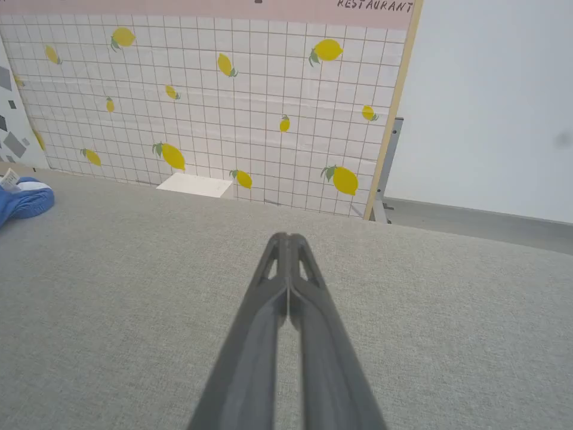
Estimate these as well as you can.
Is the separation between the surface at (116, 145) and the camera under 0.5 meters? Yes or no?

no

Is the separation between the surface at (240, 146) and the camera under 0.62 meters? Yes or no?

no

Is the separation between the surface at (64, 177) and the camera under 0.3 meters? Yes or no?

no

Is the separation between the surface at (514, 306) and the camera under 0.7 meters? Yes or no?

yes

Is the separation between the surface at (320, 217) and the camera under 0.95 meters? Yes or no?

yes

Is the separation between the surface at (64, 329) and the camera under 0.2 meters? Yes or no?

no

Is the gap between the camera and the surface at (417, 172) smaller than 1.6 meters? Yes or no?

yes

